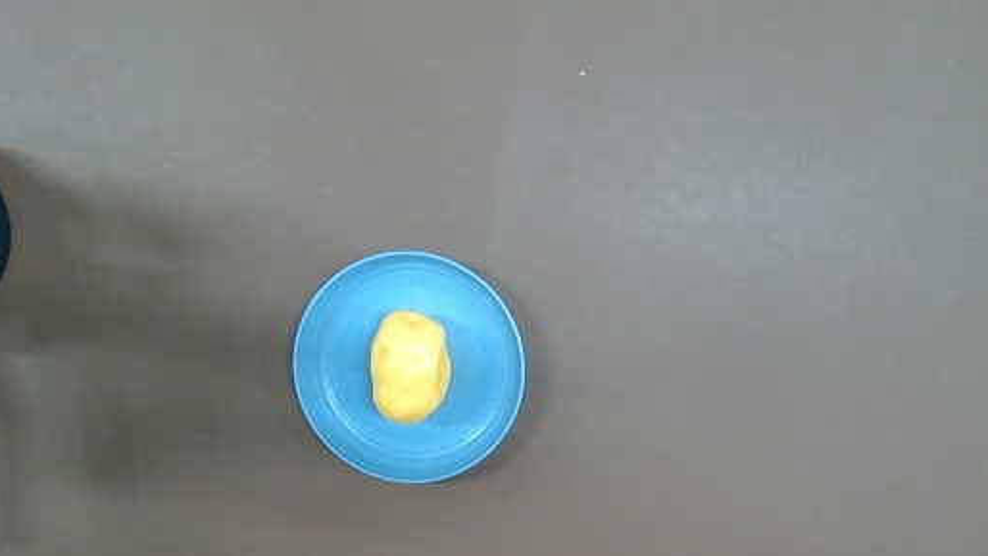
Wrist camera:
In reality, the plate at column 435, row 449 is 199 millimeters wide.
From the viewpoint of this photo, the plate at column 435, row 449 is 657 millimeters away.
